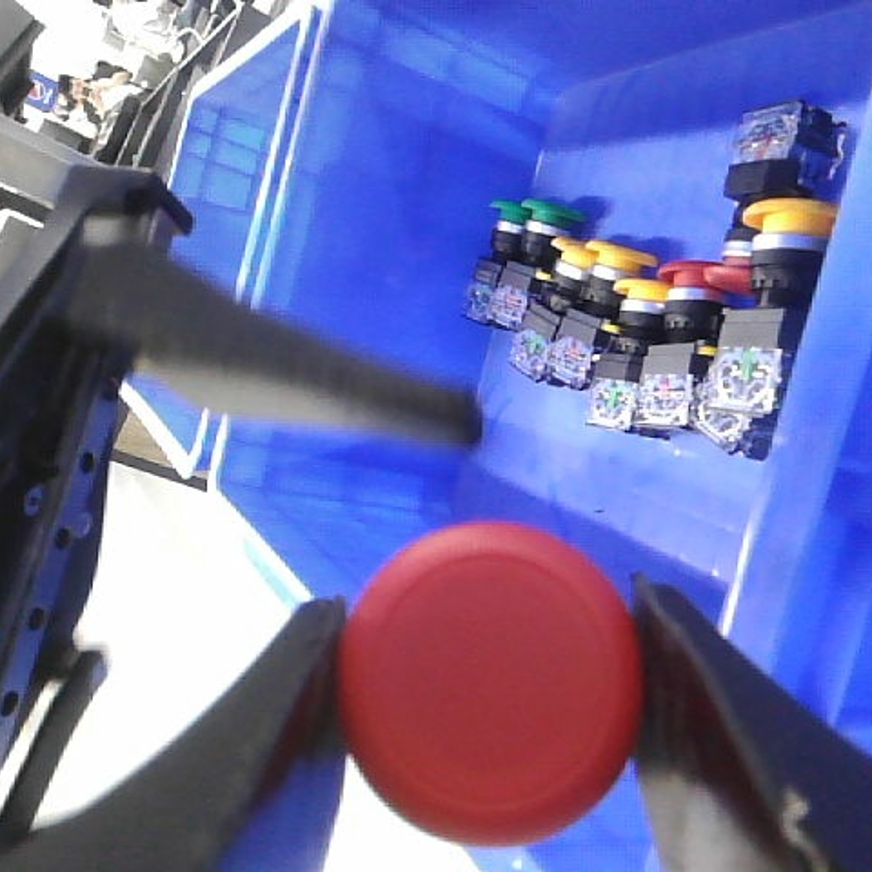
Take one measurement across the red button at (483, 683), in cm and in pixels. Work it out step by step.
Real size ≈ 3.4 cm
Opposite edges: (338, 683), (640, 683)
Size in the image = 640 - 338 = 302 px
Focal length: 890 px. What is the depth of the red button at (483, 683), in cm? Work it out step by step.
Distance = focal length · real size / size in the image = 890 · 3.4 / 302 = 10.0 cm
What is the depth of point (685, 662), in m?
0.093
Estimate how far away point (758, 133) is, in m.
0.339
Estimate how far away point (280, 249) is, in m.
0.506
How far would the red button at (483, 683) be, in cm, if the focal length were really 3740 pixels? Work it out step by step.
Distance = focal length · real size / size in the image = 3740 · 3.4 / 302 = 42.1 cm
